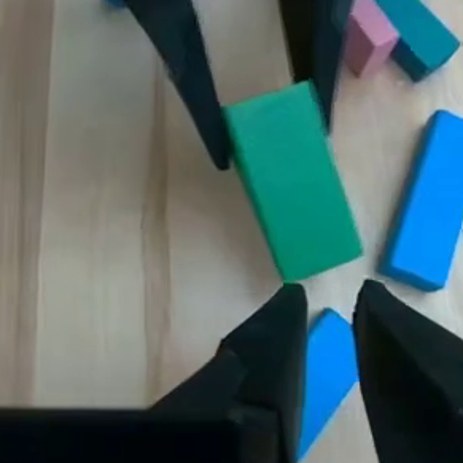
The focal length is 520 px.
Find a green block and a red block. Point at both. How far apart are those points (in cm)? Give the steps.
Green block: at (274, 123), depth ≈ 16.1 cm
Red block: at (373, 35), depth ≈ 21.6 cm
Gap in the image plane ≈ 6.2 cm
Depth gap = 21.6 − 16.1 = 5.5 cm
Total distance = √(gap in the image plane² + depth gap²) = √(6.2² + 5.5²) = 8.3 cm
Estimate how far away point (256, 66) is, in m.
0.231
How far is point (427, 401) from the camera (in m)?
0.067
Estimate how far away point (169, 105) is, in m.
0.218
